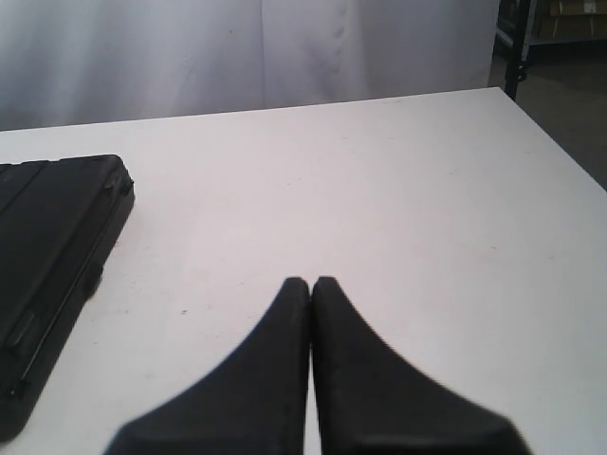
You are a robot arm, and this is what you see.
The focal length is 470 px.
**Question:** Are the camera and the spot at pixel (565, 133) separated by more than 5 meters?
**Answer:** Nope

